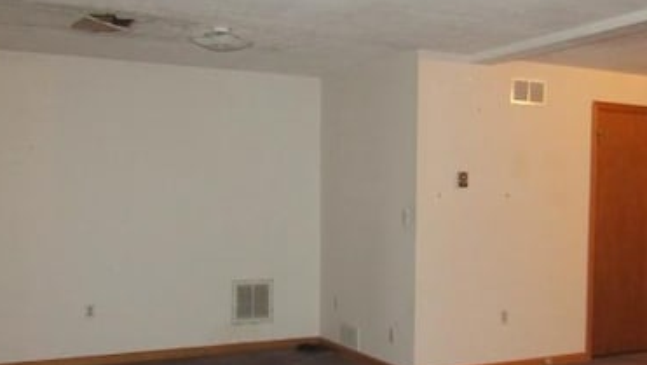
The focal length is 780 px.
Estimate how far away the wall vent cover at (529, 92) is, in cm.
640.2
